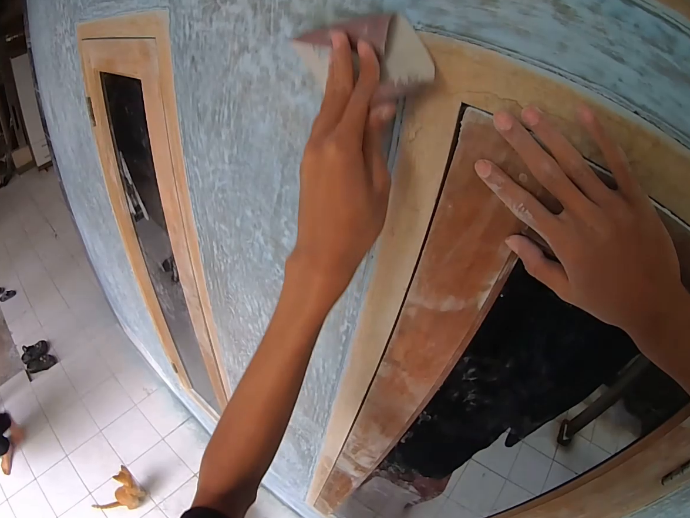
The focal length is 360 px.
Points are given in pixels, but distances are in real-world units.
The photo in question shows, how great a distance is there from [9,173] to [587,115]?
6.795 m

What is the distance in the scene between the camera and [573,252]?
193 millimetres

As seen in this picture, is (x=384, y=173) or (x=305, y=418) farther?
(x=305, y=418)

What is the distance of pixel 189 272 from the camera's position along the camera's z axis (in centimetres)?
70.6

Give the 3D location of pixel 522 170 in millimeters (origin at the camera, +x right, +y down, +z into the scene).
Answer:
(126, -61, 226)

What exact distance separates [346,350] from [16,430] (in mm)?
2534

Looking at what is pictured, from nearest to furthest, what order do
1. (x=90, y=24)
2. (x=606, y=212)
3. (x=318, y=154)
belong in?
(x=606, y=212) → (x=318, y=154) → (x=90, y=24)

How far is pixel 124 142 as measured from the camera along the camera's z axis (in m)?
0.646

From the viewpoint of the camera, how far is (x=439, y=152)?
10.22 inches

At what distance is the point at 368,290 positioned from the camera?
0.382 meters

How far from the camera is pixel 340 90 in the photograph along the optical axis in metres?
0.236

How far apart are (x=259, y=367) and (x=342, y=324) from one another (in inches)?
6.95

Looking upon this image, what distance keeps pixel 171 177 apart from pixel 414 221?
439 millimetres

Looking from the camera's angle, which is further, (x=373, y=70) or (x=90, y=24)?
(x=90, y=24)

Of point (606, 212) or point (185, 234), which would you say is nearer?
point (606, 212)

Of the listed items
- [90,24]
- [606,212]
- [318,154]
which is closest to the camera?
[606,212]

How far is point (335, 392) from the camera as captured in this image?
55.3 centimetres

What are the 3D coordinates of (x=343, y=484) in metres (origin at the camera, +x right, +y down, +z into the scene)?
(0.012, 0.588, 0.814)

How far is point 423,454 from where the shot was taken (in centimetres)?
107.5

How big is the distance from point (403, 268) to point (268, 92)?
8.44 inches

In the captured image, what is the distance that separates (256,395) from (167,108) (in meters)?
0.423

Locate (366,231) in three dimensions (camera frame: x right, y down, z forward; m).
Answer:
(0.015, -0.019, 0.248)

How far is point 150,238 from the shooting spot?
0.808 m
